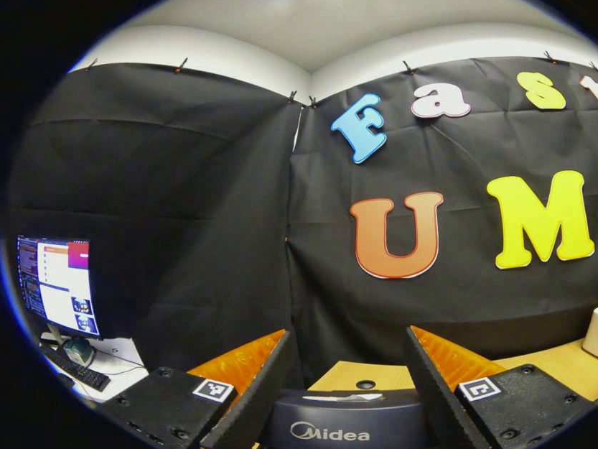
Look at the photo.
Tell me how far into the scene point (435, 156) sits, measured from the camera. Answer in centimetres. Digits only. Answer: 59.1
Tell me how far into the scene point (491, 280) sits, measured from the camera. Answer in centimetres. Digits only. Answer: 41.8
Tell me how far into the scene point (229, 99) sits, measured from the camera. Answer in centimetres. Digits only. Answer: 79.6
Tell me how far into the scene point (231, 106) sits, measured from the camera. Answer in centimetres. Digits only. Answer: 80.9
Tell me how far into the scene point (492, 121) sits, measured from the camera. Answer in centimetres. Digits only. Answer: 44.1
